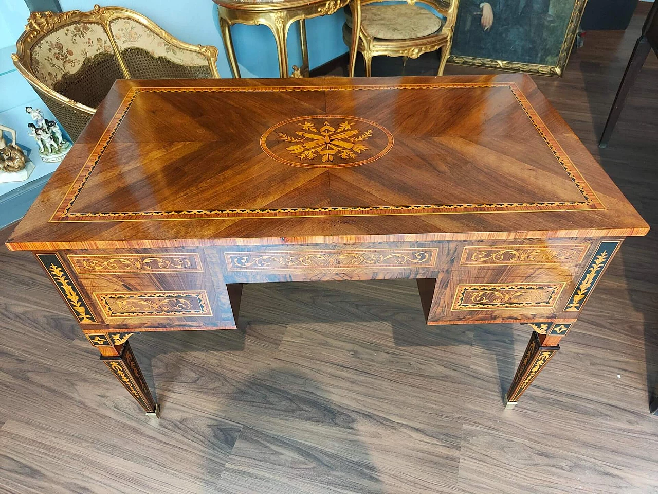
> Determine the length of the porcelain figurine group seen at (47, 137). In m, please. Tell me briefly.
0.18 m.
